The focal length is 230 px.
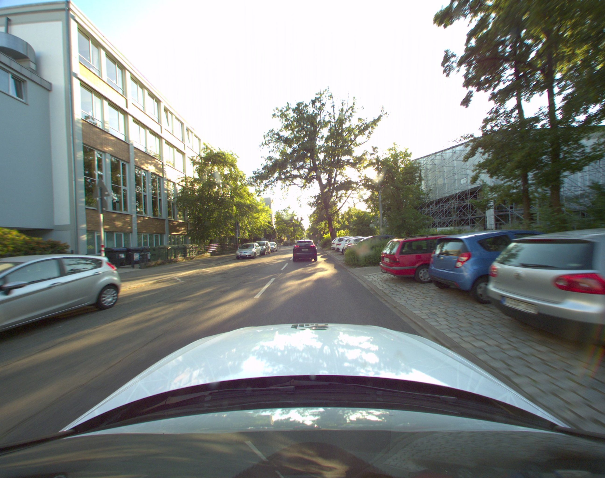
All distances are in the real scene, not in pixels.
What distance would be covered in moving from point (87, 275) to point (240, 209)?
761 inches

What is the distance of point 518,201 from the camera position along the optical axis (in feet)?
30.5

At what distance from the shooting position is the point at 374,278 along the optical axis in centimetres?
854

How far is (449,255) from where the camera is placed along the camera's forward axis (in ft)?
17.6

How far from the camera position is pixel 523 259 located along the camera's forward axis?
11.0 feet

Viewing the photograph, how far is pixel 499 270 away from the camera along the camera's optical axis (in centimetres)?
357

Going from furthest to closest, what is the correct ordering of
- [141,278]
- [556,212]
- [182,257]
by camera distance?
1. [182,257]
2. [141,278]
3. [556,212]

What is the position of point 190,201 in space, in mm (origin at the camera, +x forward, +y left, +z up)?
(22383, 11492, 3515)

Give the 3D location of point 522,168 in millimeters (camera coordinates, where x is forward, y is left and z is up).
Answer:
(7703, -7334, 2318)

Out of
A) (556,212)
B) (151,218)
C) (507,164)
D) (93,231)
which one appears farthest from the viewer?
(151,218)

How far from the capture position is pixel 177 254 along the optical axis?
19535 mm

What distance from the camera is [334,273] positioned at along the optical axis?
10260 millimetres

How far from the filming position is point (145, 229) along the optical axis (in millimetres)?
21343

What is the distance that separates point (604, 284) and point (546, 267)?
477mm

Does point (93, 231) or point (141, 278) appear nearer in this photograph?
point (141, 278)

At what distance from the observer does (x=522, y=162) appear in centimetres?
721

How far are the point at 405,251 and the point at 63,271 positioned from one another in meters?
8.56

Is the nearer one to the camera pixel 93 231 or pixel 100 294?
pixel 100 294

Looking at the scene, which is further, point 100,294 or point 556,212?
point 556,212

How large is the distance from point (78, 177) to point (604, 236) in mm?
23071

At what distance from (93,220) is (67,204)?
64.8 inches

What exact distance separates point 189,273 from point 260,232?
27808 mm

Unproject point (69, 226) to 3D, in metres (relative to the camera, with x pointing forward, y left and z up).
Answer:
(15.10, 15.79, 0.76)
